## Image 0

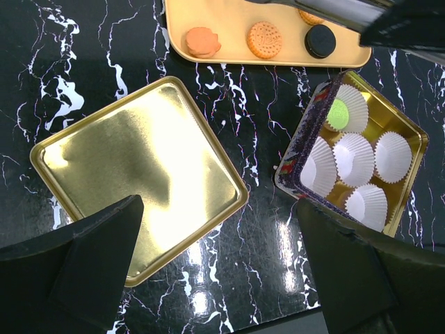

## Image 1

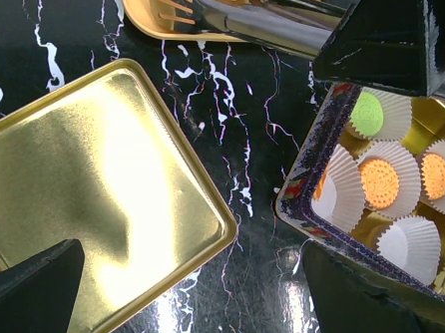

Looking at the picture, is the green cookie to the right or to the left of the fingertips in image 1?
right

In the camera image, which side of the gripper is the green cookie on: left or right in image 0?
right

